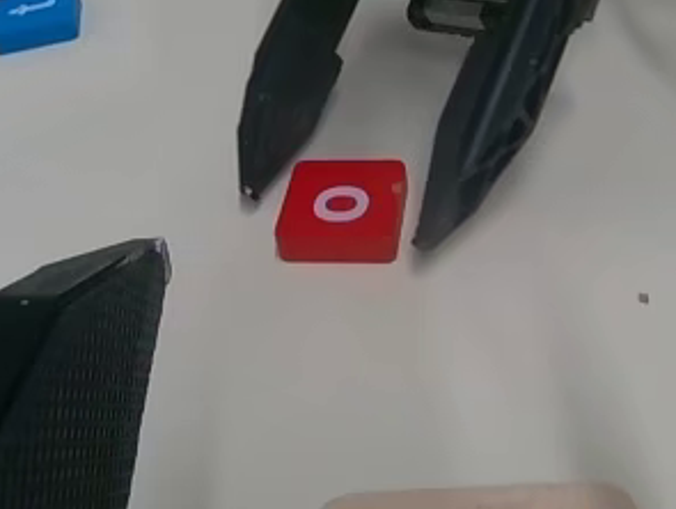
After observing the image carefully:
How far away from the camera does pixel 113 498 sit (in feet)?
0.293

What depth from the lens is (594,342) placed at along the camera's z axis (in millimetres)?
199

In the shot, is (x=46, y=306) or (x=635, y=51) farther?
(x=635, y=51)

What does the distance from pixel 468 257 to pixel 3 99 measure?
18.0 cm

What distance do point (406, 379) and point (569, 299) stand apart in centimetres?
4.3

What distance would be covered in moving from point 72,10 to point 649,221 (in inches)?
8.80

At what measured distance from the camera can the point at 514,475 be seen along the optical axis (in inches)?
7.11

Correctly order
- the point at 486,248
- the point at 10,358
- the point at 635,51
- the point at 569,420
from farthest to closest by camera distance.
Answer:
the point at 635,51 → the point at 486,248 → the point at 569,420 → the point at 10,358

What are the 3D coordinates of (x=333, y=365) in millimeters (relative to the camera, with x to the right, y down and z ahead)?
(-1, 25, 208)

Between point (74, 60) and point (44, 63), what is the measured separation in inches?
0.45

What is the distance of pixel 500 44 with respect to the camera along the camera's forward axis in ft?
0.723

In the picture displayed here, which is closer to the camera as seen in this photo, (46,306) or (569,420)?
(46,306)

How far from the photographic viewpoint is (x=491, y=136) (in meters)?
0.217

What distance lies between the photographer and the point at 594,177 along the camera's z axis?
0.235m

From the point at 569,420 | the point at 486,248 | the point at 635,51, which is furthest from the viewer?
the point at 635,51

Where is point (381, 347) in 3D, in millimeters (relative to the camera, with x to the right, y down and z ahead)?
(10, 21, 209)

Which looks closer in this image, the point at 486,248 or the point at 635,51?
the point at 486,248

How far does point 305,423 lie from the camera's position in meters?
0.199

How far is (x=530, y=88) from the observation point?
0.223 m

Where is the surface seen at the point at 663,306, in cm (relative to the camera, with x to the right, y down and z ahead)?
(7.4, 1.2, 20.3)

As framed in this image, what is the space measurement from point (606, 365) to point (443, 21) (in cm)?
11.3

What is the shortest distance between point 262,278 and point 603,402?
0.294 ft

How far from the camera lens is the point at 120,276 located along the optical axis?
3.61 inches
